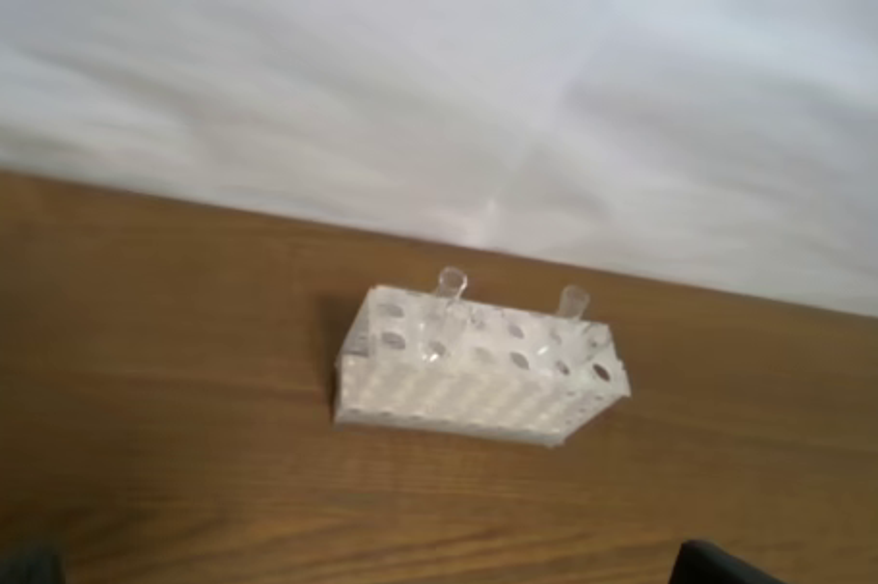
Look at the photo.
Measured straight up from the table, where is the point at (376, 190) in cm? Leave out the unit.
4.6
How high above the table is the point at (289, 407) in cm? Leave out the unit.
0.0
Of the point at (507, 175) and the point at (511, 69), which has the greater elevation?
point at (511, 69)
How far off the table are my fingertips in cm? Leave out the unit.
29.1
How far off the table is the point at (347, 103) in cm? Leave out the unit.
11.8
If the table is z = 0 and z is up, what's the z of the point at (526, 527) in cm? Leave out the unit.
0.0
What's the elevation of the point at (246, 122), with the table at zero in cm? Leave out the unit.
8.4
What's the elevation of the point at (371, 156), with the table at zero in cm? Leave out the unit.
7.8
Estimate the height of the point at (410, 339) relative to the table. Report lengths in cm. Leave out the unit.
8.6
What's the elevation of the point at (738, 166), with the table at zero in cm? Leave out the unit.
14.3
